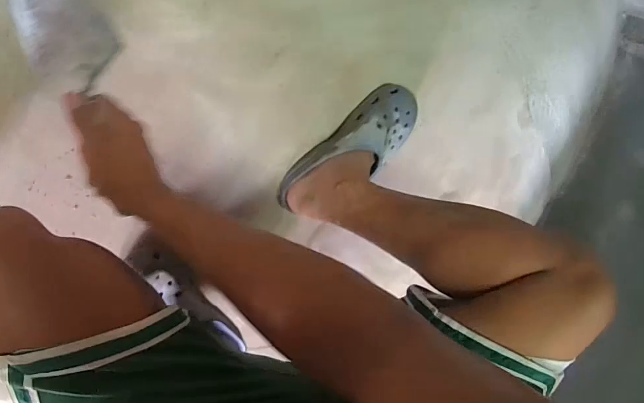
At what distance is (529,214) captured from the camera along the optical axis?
5.368 feet

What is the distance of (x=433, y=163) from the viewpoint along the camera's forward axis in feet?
3.096

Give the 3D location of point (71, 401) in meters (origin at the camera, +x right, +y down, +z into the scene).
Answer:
(-0.175, 0.153, 0.230)

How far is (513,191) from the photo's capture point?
4.480ft

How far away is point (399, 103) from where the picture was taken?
0.690 metres

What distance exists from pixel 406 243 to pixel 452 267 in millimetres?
75

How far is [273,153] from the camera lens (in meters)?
0.635

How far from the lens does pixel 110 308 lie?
28.3 centimetres

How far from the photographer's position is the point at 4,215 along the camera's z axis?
25.8 centimetres

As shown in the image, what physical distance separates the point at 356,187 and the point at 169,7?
0.365 metres

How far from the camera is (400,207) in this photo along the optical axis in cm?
58.7

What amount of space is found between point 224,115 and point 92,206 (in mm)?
225

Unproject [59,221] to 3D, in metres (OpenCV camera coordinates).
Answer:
(-0.350, 0.030, 0.463)

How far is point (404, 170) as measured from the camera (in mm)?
866

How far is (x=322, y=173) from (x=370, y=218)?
0.354 ft

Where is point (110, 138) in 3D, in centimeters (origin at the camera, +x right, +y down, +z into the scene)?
(-19.5, -6.0, 33.9)
